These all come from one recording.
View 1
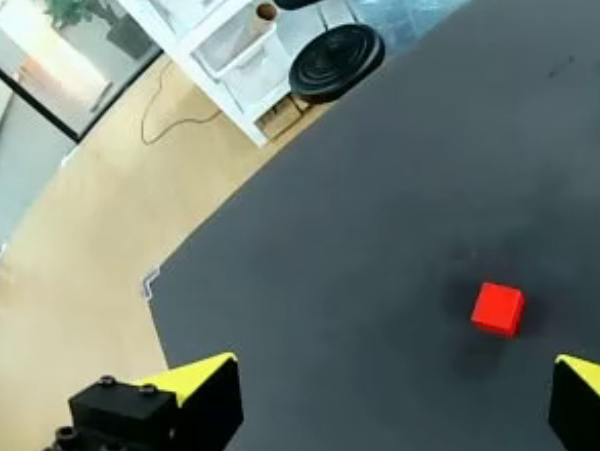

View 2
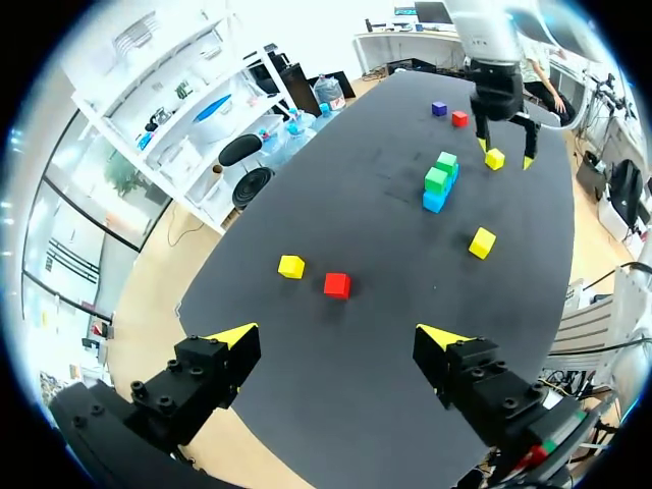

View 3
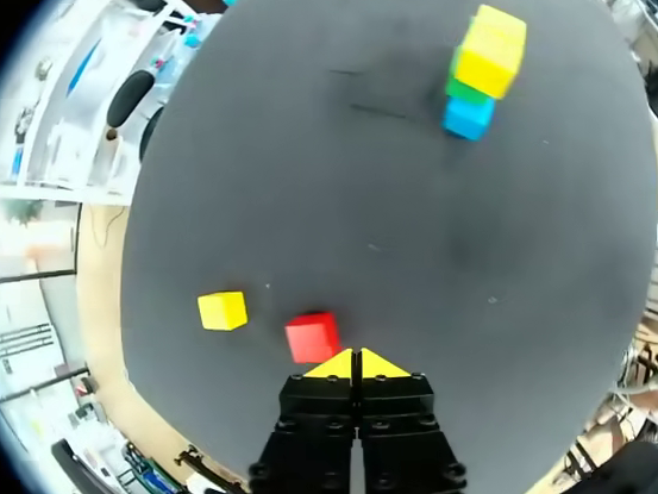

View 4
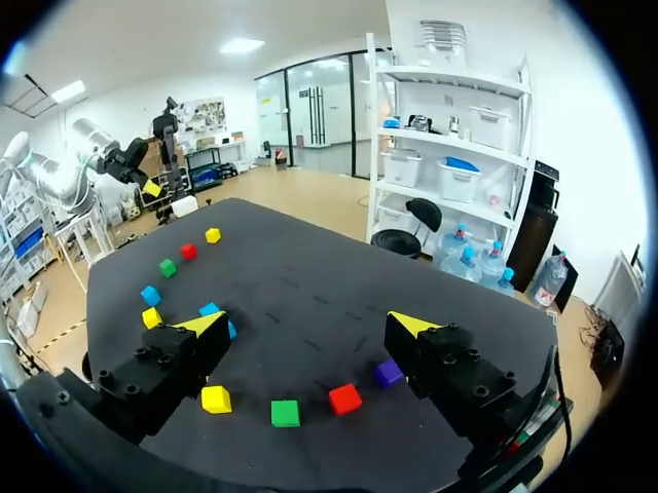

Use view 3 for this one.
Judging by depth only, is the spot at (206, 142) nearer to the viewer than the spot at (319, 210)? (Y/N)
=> N
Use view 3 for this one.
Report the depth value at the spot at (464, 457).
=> 16.2 cm
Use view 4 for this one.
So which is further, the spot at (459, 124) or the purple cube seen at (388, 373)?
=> the spot at (459, 124)
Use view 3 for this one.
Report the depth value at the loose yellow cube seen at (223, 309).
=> 19.5 cm
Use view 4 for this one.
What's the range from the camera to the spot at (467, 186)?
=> 108.8 cm
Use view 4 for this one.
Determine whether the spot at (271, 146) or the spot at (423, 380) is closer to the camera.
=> the spot at (423, 380)
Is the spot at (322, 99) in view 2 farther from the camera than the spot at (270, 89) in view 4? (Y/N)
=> N
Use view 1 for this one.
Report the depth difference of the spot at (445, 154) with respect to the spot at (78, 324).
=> -161.6 cm
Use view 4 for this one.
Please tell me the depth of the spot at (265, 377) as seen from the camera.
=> 24.9 cm
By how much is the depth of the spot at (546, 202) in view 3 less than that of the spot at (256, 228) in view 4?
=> 47.5 cm
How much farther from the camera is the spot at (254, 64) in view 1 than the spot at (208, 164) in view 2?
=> 35.1 cm
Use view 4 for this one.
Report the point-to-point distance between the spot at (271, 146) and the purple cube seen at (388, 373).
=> 495.2 cm
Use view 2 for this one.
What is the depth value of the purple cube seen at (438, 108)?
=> 42.3 cm
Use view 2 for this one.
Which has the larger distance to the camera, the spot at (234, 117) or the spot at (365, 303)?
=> the spot at (234, 117)
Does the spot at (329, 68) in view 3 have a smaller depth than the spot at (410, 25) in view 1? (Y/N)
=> Y
